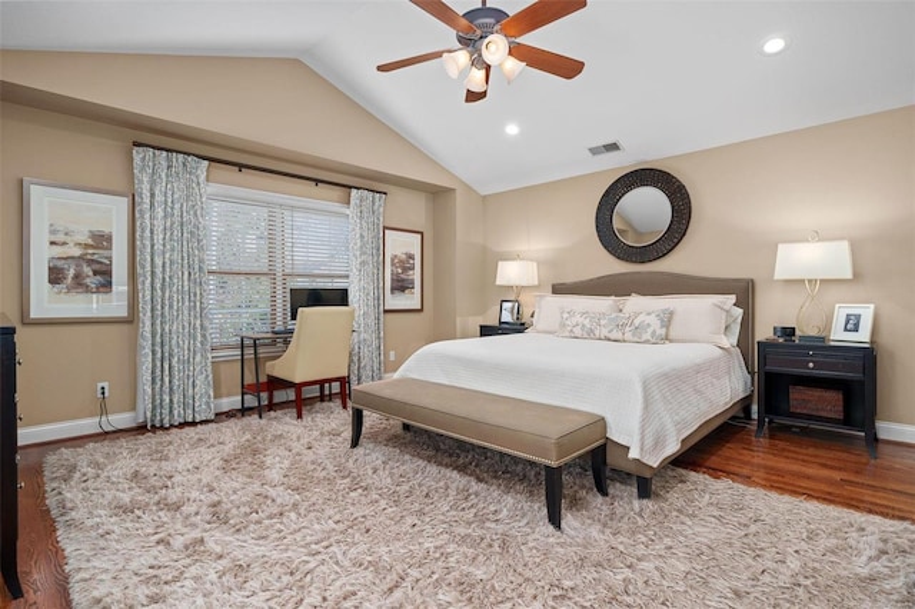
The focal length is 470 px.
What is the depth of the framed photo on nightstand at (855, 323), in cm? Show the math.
Opposite edges: (831, 323), (873, 323)
True size ≈ 31.0 cm
Size in pixels = 873 - 831 = 42 px
Distance from the camera = focal length * true size / size in pixels = 470 * 31.0 / 42 = 346.9 cm
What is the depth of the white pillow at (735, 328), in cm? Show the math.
Opposite edges: (737, 306), (730, 345)
True size ≈ 33.5 cm
Size in pixels = sqrt((737 - 730)^2 + (345 - 306)^2) = 40 px
Distance from the camera = focal length * true size / size in pixels = 470 * 33.5 / 40 = 393.6 cm
